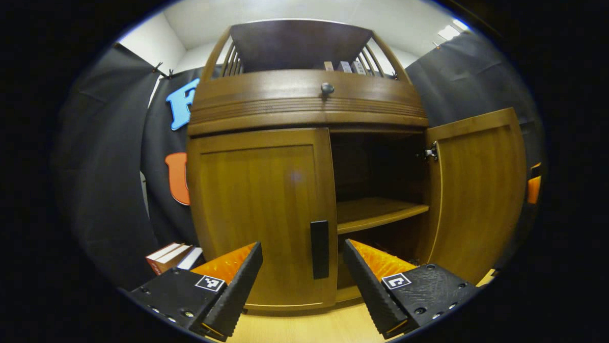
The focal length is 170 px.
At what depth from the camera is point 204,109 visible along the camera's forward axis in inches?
9.80

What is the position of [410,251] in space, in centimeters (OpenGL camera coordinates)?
(32.3, -27.5, -36.0)

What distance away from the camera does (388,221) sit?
0.971 ft

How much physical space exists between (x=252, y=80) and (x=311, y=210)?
0.992 feet

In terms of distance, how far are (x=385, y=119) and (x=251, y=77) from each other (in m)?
0.288

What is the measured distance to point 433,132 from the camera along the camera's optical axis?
281mm

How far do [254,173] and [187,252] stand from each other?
0.340m

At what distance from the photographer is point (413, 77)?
2.578 ft

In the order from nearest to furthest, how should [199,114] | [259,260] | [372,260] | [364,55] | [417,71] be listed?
[372,260]
[259,260]
[199,114]
[364,55]
[417,71]

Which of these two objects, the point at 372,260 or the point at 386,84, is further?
the point at 386,84

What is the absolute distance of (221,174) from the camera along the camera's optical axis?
9.85 inches

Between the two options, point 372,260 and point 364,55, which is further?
point 364,55

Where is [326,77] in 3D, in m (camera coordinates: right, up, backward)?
(0.046, 0.221, -0.283)

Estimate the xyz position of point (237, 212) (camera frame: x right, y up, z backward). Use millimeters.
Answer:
(-114, -78, -252)

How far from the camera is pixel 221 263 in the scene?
0.094 meters

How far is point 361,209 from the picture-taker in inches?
16.18

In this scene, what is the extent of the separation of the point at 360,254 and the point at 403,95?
1.284 feet

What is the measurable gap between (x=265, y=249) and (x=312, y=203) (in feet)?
0.429

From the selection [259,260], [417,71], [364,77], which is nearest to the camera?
[259,260]

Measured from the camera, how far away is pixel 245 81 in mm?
264

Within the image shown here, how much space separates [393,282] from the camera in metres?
0.061

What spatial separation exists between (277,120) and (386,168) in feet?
1.418

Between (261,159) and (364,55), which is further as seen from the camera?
(364,55)
